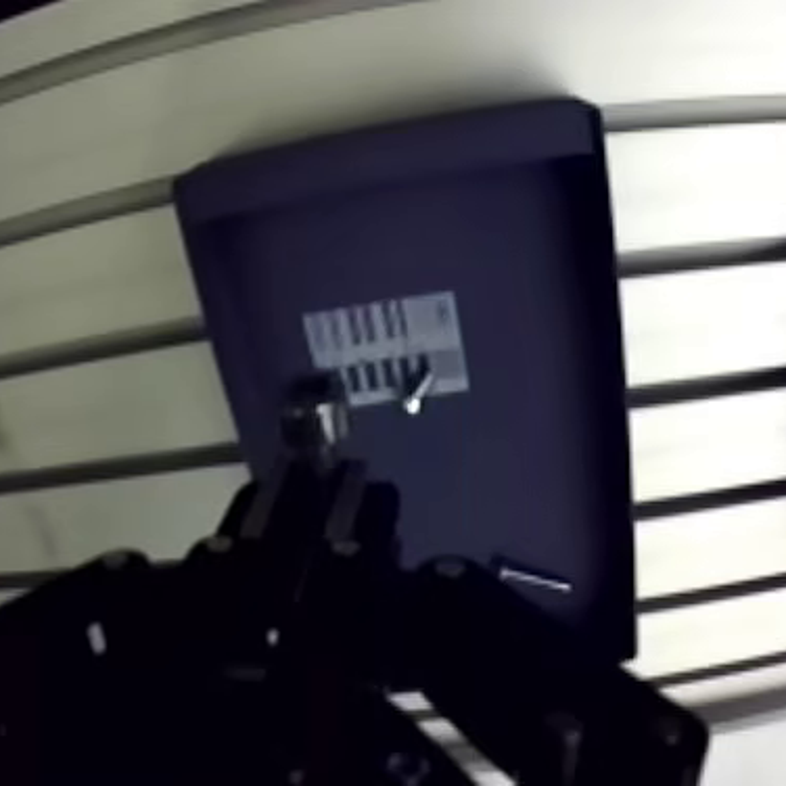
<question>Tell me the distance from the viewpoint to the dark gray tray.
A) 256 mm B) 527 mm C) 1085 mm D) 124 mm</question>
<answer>A</answer>
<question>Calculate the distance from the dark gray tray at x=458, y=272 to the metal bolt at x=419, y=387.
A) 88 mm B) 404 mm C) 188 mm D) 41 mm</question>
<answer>D</answer>
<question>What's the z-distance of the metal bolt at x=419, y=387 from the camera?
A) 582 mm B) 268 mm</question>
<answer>B</answer>
